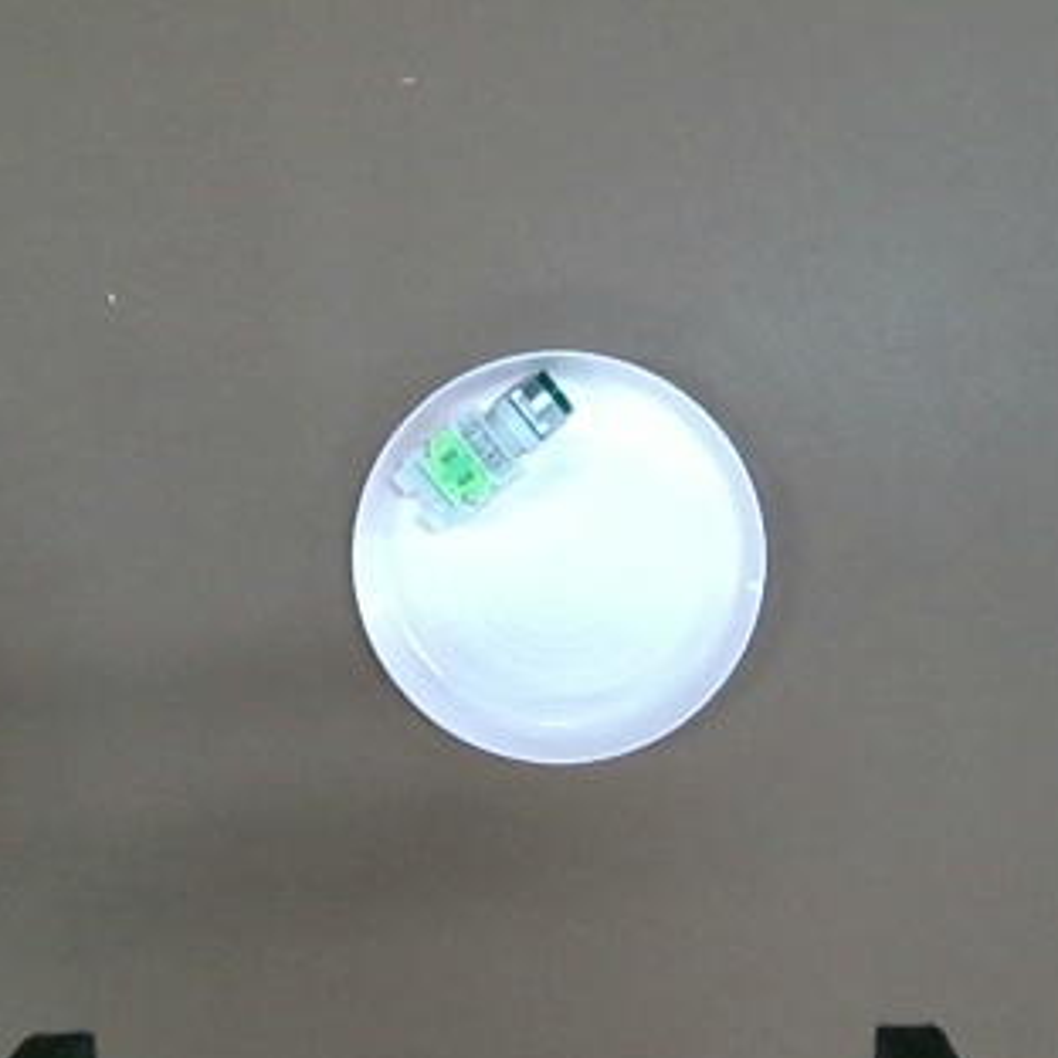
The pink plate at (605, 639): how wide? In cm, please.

18.6 cm

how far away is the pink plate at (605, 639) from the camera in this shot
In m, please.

0.602 m

